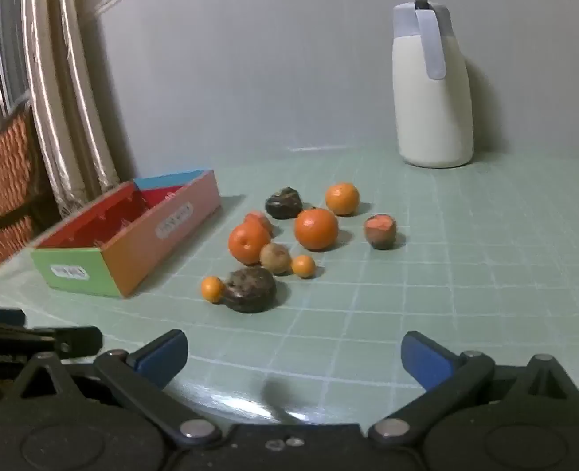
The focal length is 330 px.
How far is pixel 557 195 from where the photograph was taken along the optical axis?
1.049ft

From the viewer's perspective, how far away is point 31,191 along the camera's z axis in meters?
0.811

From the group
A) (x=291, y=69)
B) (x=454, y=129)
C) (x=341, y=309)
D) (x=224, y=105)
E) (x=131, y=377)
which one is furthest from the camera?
(x=224, y=105)

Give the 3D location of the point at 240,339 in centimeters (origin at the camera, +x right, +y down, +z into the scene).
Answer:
(-3.3, 7.0, 21.4)

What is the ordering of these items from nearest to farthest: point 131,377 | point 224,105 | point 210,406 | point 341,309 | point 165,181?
point 131,377 → point 210,406 → point 341,309 → point 165,181 → point 224,105

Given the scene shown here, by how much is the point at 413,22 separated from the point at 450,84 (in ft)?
0.341

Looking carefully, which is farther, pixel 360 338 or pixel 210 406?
pixel 360 338

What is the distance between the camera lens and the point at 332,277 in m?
0.267

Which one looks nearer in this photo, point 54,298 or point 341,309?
point 341,309

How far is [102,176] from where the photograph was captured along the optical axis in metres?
0.810

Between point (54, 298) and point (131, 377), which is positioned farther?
point (54, 298)

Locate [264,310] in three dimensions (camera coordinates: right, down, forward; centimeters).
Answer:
(-1.9, 5.6, 24.4)

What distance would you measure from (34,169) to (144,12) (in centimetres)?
58.7

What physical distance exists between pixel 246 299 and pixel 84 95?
82.7 centimetres

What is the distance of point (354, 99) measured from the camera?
23.01 inches

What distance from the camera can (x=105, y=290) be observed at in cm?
29.4

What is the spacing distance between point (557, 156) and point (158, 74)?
0.883m

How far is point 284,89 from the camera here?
62.4cm

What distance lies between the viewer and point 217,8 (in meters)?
0.580

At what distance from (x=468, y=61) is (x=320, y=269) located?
1.601ft

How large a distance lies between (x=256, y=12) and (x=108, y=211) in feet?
1.570

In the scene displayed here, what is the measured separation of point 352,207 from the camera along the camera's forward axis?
0.359 m

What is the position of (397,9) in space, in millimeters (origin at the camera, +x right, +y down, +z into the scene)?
(158, -340, 391)
